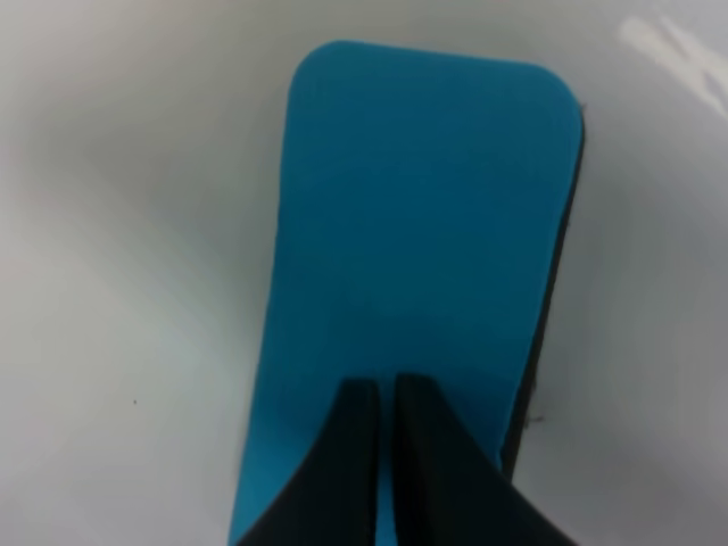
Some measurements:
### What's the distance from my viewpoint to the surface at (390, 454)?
10.9 centimetres.

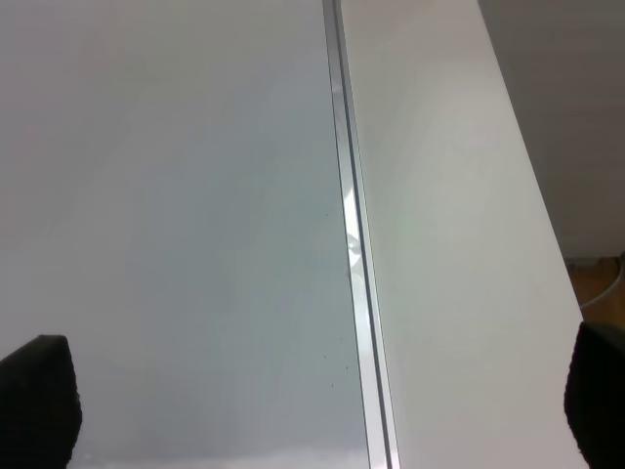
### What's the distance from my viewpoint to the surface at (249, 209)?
45.3 centimetres.

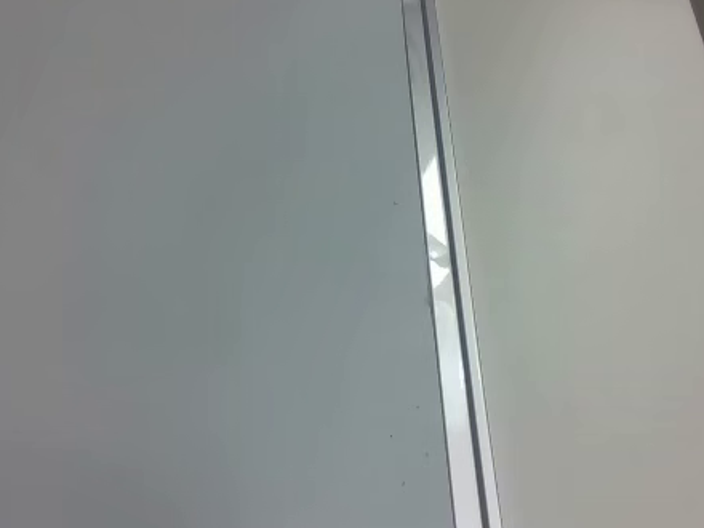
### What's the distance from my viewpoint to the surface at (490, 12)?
53.6 centimetres.

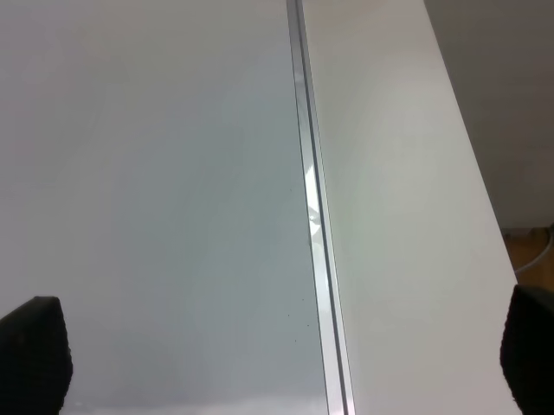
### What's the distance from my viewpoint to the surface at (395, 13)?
62.4 centimetres.

